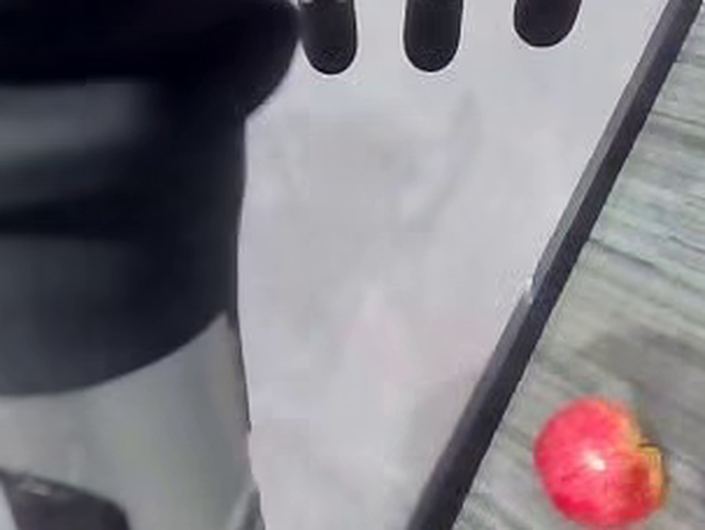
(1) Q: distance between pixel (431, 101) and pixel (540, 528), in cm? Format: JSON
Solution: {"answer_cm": 40.2}
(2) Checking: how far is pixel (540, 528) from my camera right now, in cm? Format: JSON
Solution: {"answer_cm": 64.4}
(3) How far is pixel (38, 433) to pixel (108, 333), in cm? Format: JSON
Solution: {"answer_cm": 1.3}
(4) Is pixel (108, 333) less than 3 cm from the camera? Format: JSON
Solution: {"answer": false}
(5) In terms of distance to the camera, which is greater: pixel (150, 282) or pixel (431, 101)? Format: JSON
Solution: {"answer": "pixel (431, 101)"}
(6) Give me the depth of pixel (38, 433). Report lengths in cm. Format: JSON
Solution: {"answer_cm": 6.9}
